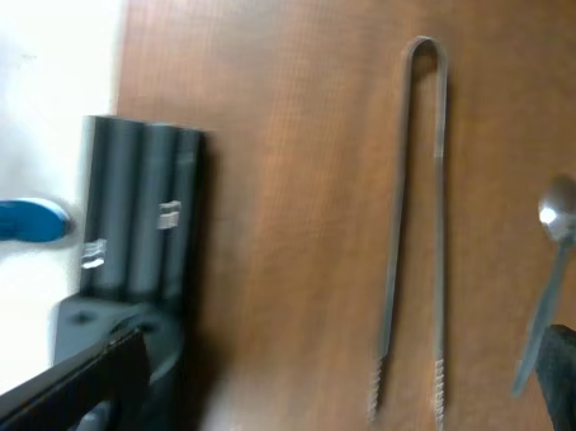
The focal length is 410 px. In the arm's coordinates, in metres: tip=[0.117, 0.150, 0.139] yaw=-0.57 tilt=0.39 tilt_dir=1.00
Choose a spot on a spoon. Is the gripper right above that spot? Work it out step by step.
Spoon: pixel (563, 202)
Going straight down, the gripper lands at: (344, 244)
Error right in the picture ~ 0.130 m
Error up in the picture ~ 0.027 m
Picture right, in the arm's axes = (cos(yaw), sin(yaw)) = (cos(-0.57), sin(-0.57)) = (0.842, -0.540)
Picture up, in the arm's axes = (-sin(yaw), cos(yaw)) = (0.540, 0.842)
Move = error right * picture right + error up * picture up = 0.130 * (0.842, -0.540) + 0.027 * (0.540, 0.842) = (0.124, -0.047) m
Goal = tip + move = (0.117, 0.150) + (0.124, -0.047) = (0.241, 0.103) m
Distance to move = sqrt(0.124**2 + (-0.047)**2) = 0.133 m
Lined up (within 0.02 m)? 0.133 >= 0.02, so no
